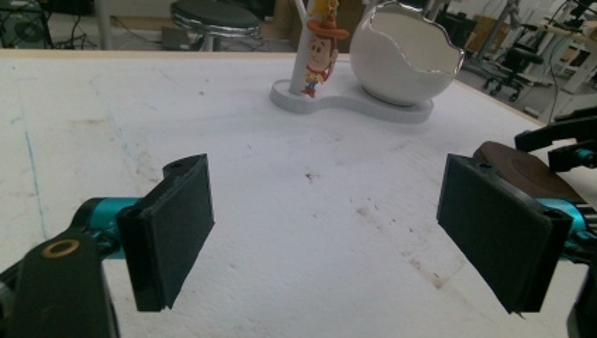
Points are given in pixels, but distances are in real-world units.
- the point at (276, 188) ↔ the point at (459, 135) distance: 28.9 cm.
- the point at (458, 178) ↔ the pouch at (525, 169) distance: 26.5 cm.
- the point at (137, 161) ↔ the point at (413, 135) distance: 29.3 cm.
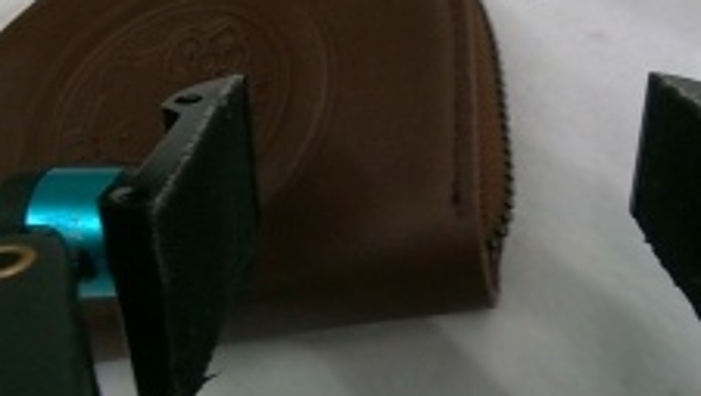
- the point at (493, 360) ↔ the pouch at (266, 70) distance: 6.3 cm.
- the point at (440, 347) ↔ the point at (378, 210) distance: 3.0 cm.
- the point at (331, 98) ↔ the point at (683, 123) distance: 5.4 cm.
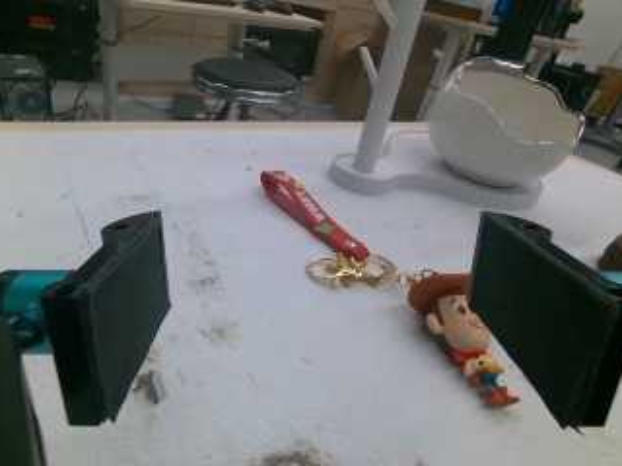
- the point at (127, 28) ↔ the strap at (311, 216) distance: 171.1 cm.
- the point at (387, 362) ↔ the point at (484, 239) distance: 12.8 cm.
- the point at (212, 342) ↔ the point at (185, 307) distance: 2.7 cm.
